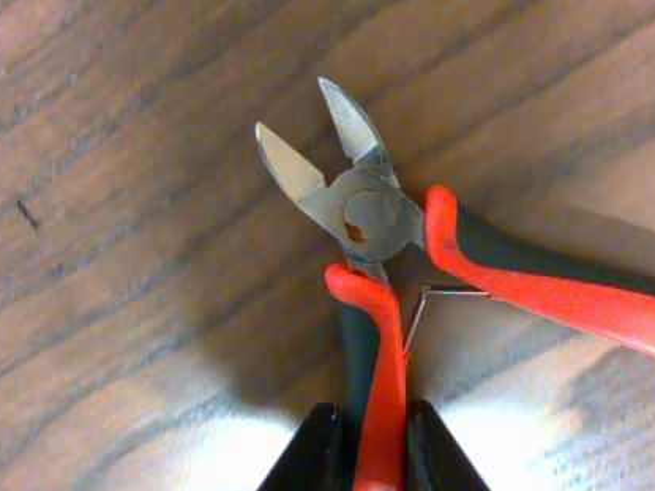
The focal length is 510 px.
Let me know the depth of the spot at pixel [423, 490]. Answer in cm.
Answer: 6.4
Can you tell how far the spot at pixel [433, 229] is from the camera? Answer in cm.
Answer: 8.0
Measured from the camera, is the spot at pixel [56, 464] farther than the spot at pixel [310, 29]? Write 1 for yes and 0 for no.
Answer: 1
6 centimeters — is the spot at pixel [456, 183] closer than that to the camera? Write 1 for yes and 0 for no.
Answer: 0
